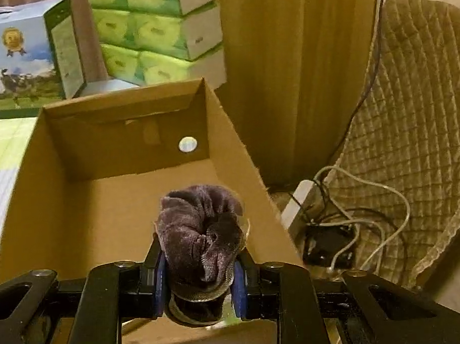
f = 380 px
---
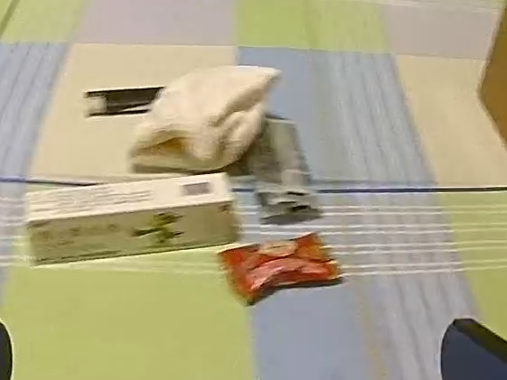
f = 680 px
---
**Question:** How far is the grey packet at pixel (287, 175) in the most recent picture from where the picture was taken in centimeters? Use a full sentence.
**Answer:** From the look of it, the grey packet at pixel (287, 175) in the most recent picture is 45.3 cm from the camera.

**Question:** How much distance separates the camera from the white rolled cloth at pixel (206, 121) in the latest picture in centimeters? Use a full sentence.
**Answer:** Measured from the camera, the white rolled cloth at pixel (206, 121) in the latest picture is 44.6 cm away.

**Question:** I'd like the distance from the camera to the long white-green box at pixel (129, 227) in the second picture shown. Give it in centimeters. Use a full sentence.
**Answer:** From the look of it, the long white-green box at pixel (129, 227) in the second picture shown is 40.8 cm from the camera.

